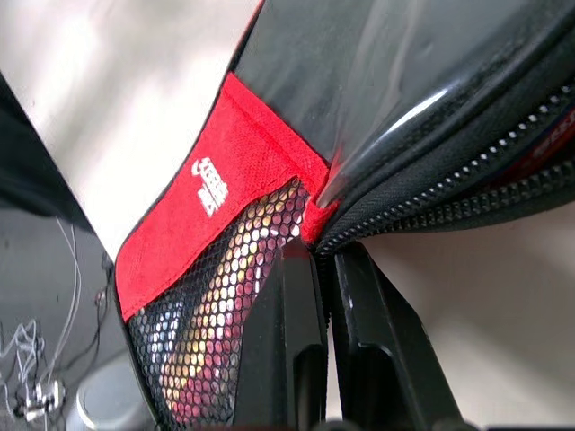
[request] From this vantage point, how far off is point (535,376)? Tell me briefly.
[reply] It's about 103 mm away.
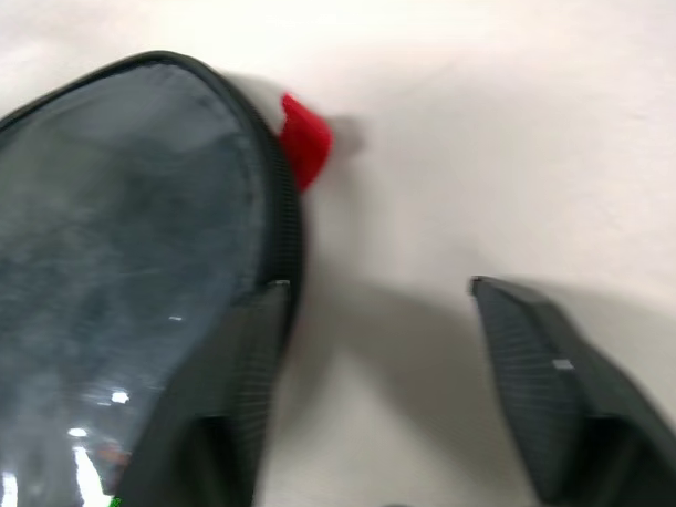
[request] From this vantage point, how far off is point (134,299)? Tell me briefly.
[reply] It's about 123 mm away.
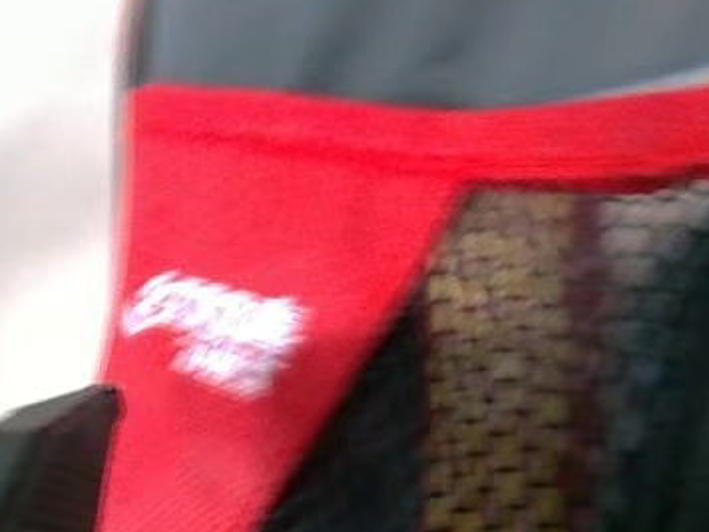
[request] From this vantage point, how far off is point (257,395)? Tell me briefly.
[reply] It's about 135 mm away.
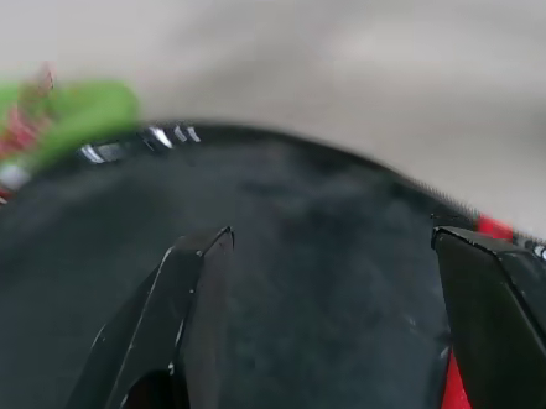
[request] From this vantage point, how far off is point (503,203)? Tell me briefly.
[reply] It's about 223 mm away.
